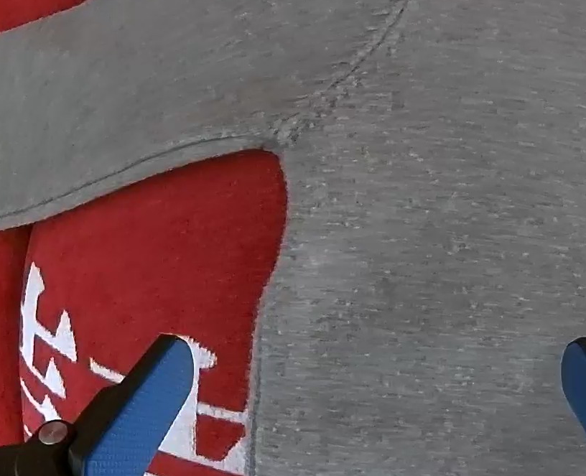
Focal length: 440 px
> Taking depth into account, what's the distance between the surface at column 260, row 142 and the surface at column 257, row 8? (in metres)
0.068 m
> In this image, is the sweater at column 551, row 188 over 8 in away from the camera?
No
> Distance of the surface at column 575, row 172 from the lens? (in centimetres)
14.4 cm
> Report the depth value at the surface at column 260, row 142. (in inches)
6.7 in
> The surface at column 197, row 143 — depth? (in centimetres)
17.7 cm
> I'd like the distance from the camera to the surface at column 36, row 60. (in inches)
8.9 in
